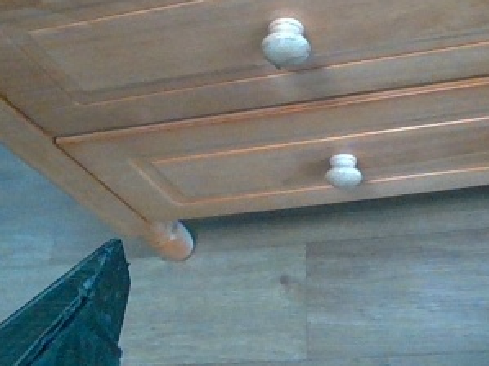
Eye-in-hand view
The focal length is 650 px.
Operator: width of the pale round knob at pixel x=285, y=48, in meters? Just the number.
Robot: 0.023
